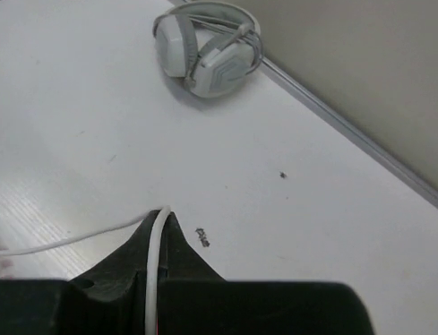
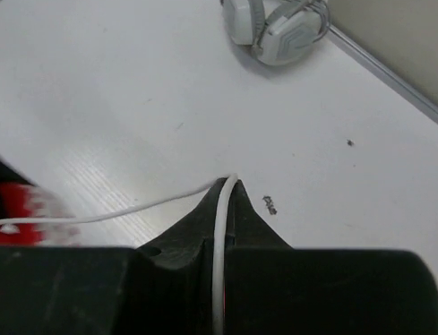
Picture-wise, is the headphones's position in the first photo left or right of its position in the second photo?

left

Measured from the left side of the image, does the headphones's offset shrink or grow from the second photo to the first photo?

shrink

